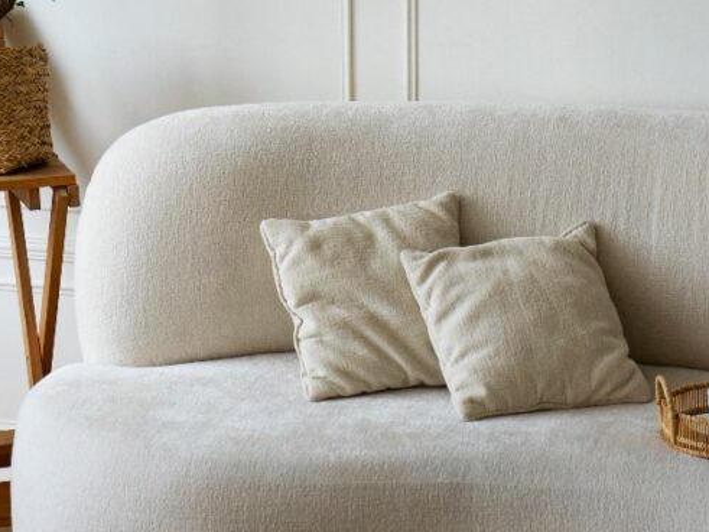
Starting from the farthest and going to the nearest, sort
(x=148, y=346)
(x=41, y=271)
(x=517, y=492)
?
(x=41, y=271), (x=148, y=346), (x=517, y=492)

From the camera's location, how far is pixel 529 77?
10.1 feet

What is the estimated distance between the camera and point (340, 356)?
264 centimetres

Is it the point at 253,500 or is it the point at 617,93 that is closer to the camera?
the point at 253,500

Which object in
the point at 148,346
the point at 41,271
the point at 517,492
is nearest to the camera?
the point at 517,492

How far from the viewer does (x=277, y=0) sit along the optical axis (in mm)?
3175

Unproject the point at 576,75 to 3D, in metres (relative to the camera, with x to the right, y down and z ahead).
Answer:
(0.44, -0.38, 3.06)

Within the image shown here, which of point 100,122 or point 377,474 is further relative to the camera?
point 100,122

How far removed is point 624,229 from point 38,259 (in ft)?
4.37

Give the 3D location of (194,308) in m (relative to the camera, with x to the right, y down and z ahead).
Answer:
(-0.29, 0.08, 2.83)

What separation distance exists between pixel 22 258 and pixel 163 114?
1.39 feet

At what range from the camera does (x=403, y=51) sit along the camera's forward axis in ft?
10.3

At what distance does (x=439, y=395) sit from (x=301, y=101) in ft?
2.36

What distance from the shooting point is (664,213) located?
277cm

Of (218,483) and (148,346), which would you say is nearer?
(218,483)

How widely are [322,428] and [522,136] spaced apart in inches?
27.9

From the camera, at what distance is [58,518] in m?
2.48

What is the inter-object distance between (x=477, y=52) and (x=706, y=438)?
106cm

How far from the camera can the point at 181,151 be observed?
114 inches

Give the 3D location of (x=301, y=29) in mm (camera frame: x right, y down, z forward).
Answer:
(-110, -488, 3178)

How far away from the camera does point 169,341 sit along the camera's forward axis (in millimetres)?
2831

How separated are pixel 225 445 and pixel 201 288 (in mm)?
484

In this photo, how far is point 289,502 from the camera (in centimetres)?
235
